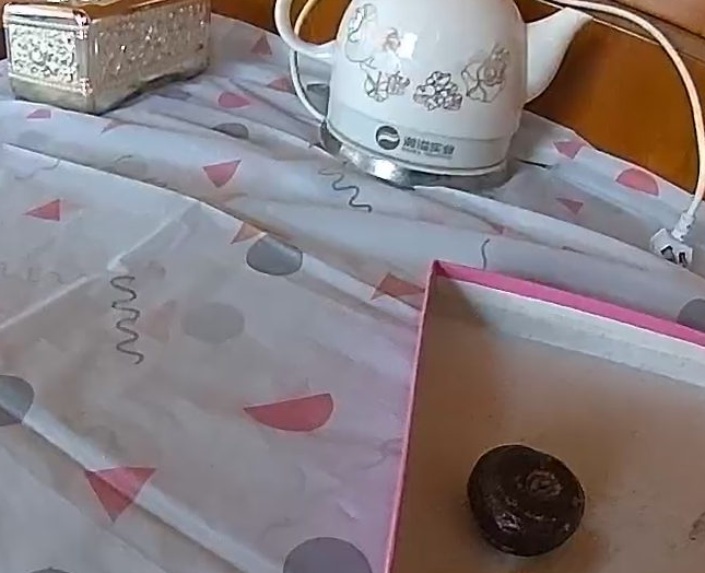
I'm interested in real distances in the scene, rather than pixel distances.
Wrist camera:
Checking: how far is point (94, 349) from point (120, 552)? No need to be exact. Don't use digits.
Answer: eleven centimetres
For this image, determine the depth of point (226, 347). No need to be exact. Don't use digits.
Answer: thirty-one centimetres
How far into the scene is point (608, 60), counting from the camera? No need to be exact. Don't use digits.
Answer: fifty-three centimetres
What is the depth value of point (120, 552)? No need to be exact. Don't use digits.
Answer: twenty centimetres
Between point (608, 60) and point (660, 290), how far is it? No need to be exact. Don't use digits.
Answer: twenty-five centimetres
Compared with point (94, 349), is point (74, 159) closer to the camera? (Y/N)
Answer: N
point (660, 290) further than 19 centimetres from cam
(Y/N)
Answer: Y
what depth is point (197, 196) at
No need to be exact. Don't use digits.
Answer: forty-two centimetres
